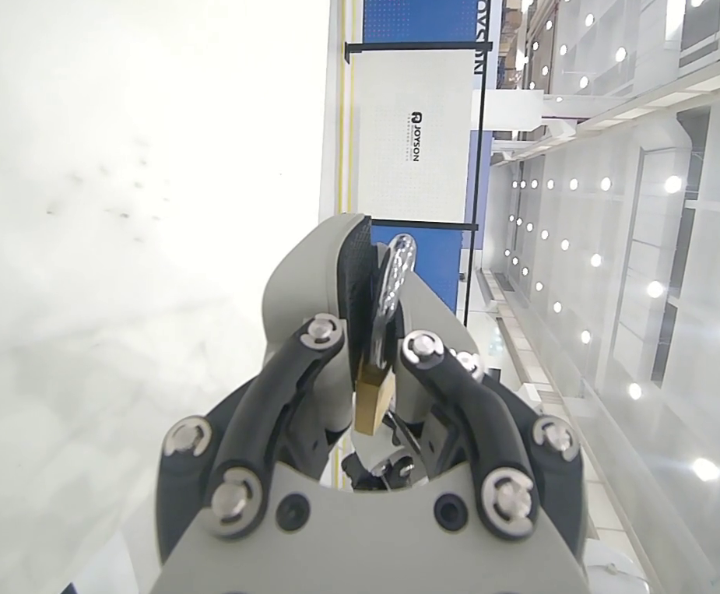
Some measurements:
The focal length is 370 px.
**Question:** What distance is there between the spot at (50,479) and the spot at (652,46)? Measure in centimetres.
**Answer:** My estimate is 851.2 centimetres.

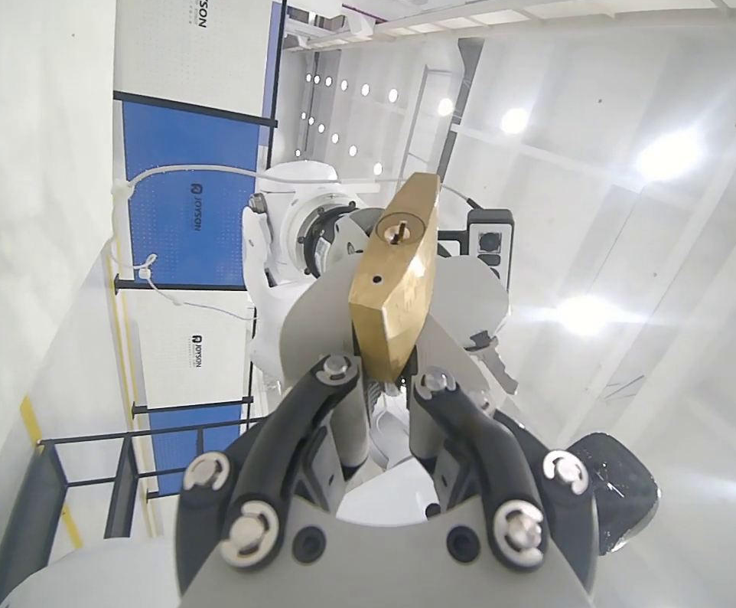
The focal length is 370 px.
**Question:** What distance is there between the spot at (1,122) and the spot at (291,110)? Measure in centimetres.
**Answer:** My estimate is 1284.5 centimetres.

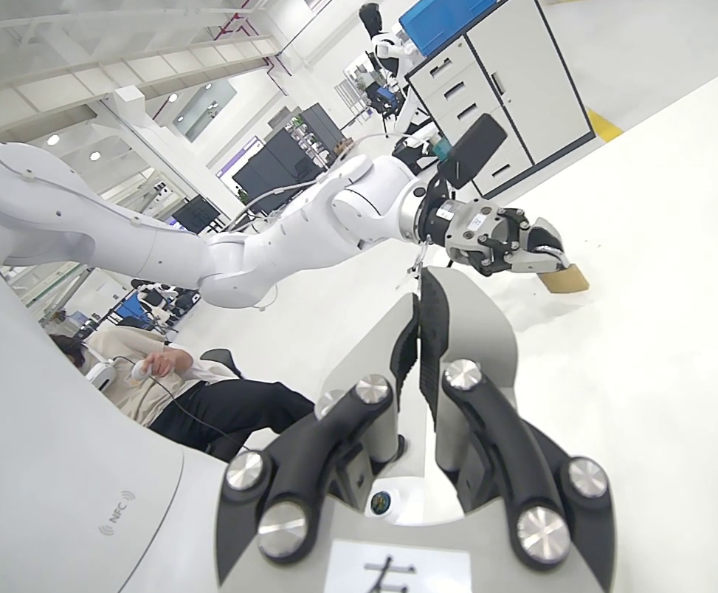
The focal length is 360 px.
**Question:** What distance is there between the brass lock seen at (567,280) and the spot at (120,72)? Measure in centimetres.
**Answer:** My estimate is 603.1 centimetres.

